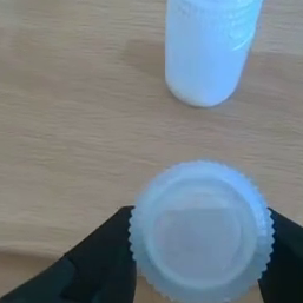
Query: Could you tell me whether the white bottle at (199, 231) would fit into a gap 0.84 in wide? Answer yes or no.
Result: no
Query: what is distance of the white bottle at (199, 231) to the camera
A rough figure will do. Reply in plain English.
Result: Seen from the camera, the white bottle at (199, 231) lies at a depth of 3 in.
